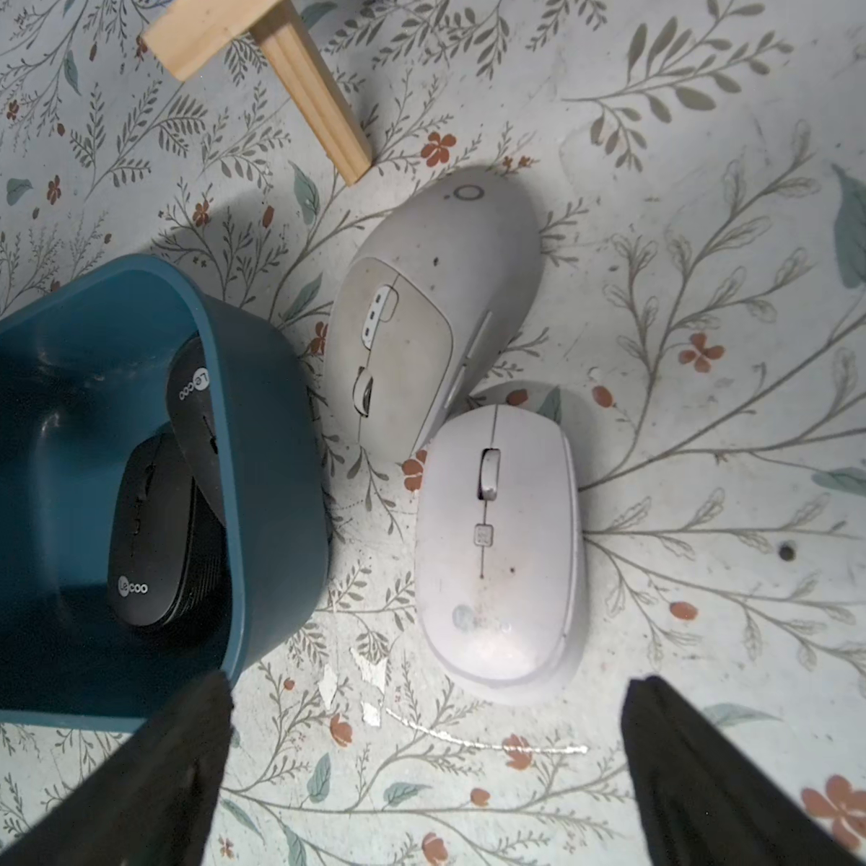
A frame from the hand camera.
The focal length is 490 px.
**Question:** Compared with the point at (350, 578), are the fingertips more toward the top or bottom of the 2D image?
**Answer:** Bottom.

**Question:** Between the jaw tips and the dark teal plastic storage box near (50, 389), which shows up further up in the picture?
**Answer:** The dark teal plastic storage box near (50, 389).

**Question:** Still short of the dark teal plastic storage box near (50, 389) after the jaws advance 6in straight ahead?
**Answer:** Yes.

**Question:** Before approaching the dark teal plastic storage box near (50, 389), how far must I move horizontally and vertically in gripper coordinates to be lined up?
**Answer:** Left by 8.8in, then down by 0.9in.

